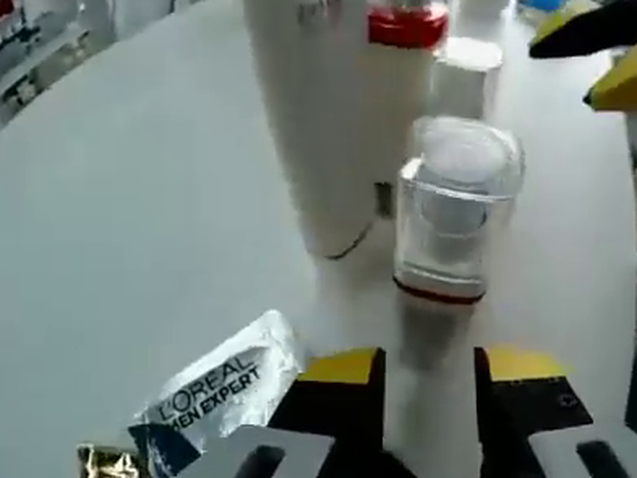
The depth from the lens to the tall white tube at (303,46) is 88 millimetres.
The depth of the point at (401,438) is 135 millimetres.
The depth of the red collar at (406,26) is 111 millimetres.
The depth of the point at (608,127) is 244 millimetres.
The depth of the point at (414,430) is 136 millimetres.
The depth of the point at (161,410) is 158 millimetres.
